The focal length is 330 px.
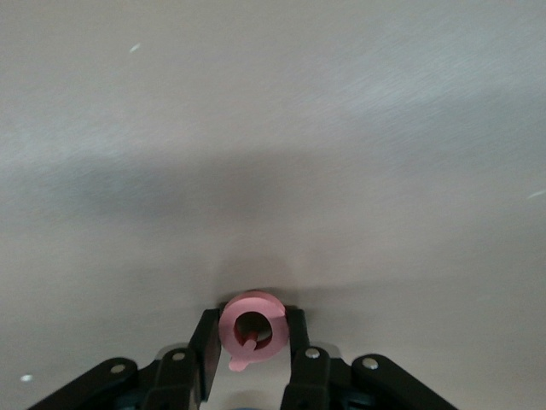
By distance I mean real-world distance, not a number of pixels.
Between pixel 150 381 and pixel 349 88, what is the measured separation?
13.5 cm

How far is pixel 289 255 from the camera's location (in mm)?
156

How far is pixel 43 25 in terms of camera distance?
0.143 meters

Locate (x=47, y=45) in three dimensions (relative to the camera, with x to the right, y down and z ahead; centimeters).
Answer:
(-10.1, -7.1, 14.4)

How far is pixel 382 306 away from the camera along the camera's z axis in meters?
0.158

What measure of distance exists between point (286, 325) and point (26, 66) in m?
0.164

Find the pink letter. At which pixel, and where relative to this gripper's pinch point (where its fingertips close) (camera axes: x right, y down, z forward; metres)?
(249,329), offset (-0.001, 0.000, -0.004)

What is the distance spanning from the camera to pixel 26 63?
146 millimetres

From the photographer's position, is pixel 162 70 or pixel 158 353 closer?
pixel 162 70

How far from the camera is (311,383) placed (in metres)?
0.097

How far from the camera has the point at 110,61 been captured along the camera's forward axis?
0.144 metres

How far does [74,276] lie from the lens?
16.2 centimetres

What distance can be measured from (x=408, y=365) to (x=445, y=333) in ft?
0.080

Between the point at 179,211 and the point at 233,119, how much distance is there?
0.162ft

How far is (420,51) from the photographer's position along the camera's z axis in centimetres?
13.8

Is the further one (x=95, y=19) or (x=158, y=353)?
(x=158, y=353)

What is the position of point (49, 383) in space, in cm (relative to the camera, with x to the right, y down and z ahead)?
(-12.0, 9.4, 17.4)
